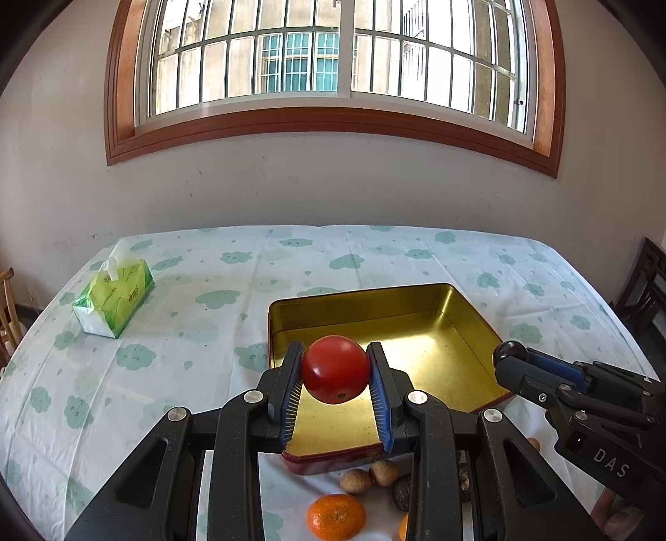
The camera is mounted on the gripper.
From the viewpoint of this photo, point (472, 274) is 43.9 centimeters away.
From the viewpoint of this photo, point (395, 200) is 67.8 centimeters away.
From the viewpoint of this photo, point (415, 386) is 24.6 centimeters away.
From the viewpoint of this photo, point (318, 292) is 38.0 centimeters away.
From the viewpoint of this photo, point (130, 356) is 24.4 centimeters away.
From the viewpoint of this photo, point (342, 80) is 56.3 centimeters away.
